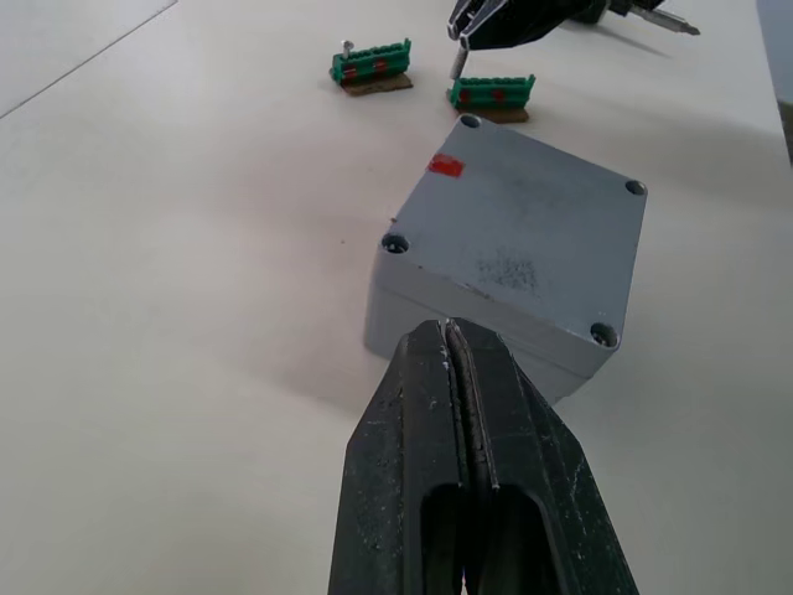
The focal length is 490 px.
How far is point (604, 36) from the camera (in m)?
0.33
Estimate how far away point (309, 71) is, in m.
0.26
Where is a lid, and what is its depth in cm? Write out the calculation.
Position in the image: (525, 224)
Endpoints: (419, 183), (633, 270)
Span in pixels = sqrt((633 - 419)**2 + (270 - 183)**2) = 231 px
Actual span ~ 6.7 cm
Distance = focal length * actual span / span in pixels = 490 * 6.7 / 231 = 14.2 cm
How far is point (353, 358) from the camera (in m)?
0.16
